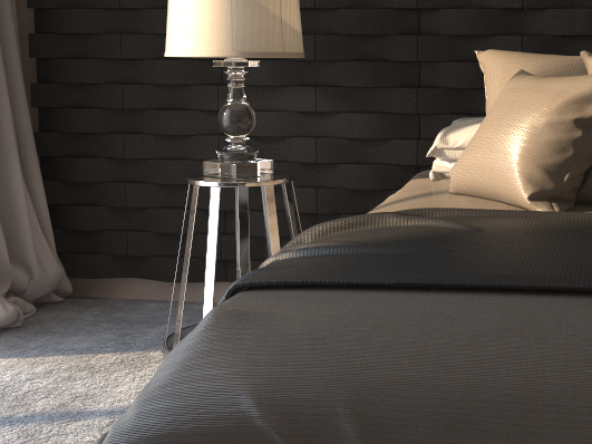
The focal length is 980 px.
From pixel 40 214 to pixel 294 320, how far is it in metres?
2.61

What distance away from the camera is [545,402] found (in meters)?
1.53

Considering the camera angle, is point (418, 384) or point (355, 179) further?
point (355, 179)

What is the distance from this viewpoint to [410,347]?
1.66m

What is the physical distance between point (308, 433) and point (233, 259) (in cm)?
242

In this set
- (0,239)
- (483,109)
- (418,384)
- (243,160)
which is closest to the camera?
(418,384)

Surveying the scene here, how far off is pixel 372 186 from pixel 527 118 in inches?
51.0

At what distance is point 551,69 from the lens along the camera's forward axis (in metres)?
2.95

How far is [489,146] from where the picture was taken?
2.62 m

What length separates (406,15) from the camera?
12.1ft

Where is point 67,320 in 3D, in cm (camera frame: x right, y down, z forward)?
(-86, 37, 399)

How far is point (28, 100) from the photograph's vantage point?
169 inches

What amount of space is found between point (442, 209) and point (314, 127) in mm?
1567

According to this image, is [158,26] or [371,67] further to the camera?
[158,26]

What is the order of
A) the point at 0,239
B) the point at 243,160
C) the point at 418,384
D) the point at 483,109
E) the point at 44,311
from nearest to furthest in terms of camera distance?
the point at 418,384 < the point at 243,160 < the point at 483,109 < the point at 0,239 < the point at 44,311

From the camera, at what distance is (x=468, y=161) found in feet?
8.85

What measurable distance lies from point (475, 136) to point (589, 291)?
1043mm

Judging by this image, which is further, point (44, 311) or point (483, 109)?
point (44, 311)

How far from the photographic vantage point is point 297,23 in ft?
10.8

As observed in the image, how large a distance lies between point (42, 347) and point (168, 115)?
3.28 ft

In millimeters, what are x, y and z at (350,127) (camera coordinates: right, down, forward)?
(210, -364, 3797)

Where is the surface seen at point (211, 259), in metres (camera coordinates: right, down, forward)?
(-0.27, 0.12, 3.31)

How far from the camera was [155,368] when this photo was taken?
11.0ft
